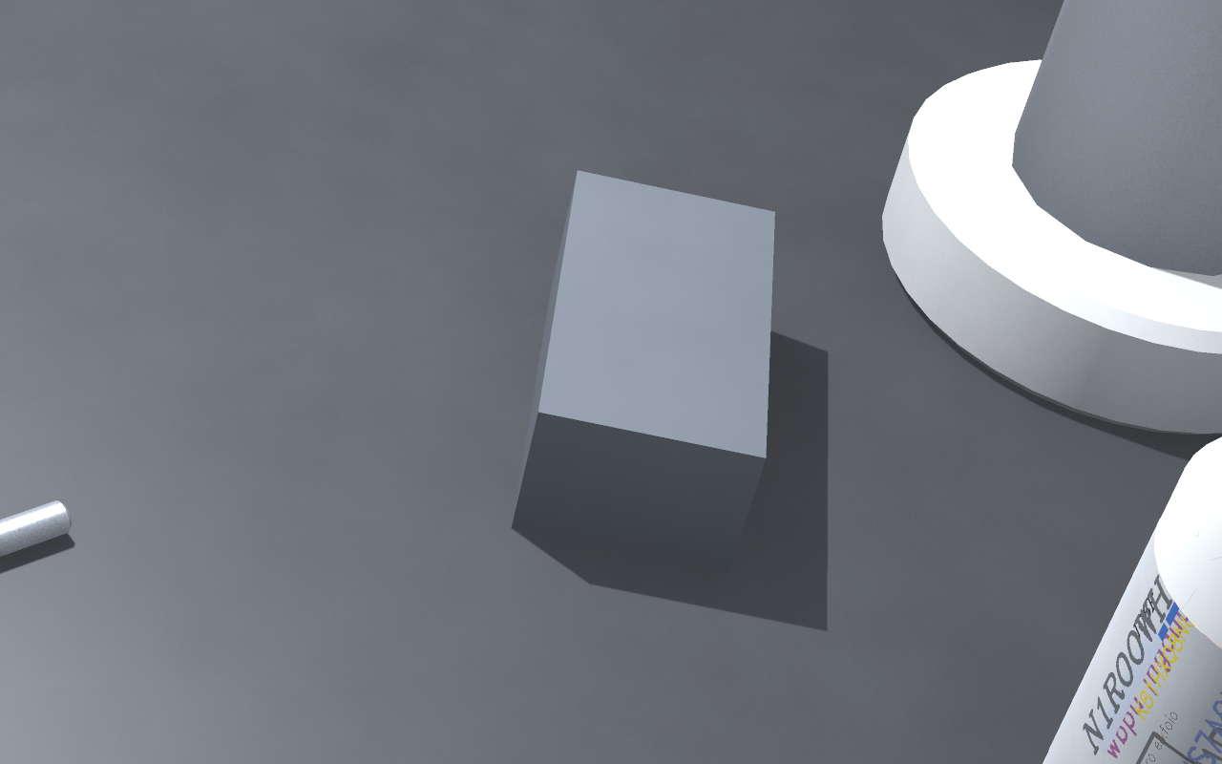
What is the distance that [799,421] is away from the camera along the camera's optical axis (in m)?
0.574

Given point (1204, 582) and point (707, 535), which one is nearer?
point (1204, 582)

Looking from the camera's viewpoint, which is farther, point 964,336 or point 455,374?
point 964,336

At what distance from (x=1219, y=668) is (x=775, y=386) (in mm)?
188

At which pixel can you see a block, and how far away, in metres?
(652, 374), 0.519 metres

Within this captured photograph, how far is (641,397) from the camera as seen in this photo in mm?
511

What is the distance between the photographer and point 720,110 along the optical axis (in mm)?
681

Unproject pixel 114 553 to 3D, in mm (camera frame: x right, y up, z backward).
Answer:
(-108, -37, -492)

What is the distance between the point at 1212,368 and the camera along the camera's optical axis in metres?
0.582

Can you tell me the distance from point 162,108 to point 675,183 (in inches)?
5.72

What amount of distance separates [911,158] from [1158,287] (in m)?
0.078

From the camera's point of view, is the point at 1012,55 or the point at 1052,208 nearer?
the point at 1052,208

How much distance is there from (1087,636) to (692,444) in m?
0.109

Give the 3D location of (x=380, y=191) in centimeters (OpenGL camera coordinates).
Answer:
(-6.3, 5.2, -61.5)

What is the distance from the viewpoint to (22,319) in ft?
1.789

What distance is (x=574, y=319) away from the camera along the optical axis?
52.9cm

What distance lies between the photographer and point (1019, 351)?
1.947ft

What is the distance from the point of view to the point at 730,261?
0.559 metres
